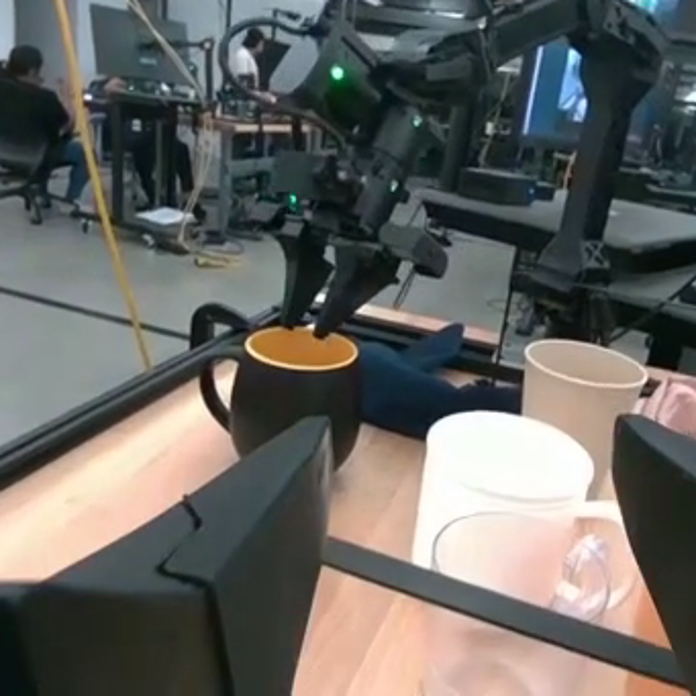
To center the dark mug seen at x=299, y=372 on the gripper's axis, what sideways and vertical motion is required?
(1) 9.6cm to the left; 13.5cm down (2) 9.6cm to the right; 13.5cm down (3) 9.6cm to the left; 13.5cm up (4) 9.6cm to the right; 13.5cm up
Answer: 1
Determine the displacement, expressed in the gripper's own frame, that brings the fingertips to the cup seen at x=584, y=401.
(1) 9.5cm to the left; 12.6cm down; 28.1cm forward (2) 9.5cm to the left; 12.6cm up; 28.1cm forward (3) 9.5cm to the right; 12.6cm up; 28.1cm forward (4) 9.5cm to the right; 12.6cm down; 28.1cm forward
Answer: 4
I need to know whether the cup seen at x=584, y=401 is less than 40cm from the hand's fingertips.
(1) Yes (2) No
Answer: 1
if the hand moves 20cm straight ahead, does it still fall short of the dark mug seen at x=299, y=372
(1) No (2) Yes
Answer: 2
